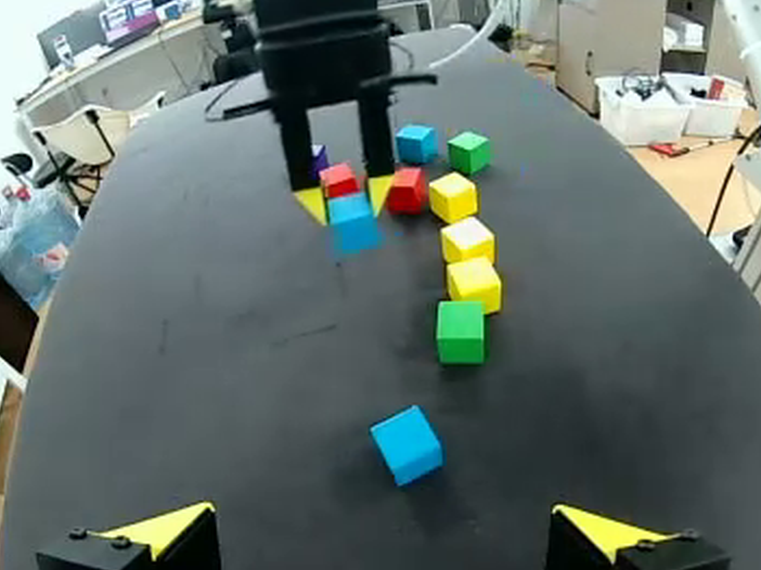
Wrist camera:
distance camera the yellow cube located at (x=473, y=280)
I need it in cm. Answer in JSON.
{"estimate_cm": 30.7}

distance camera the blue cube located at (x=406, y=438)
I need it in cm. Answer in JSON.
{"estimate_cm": 25.0}

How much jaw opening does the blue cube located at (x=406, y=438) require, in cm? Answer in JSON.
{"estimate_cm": 3.1}

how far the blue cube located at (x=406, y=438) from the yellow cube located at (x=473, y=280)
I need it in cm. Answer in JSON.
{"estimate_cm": 12.2}

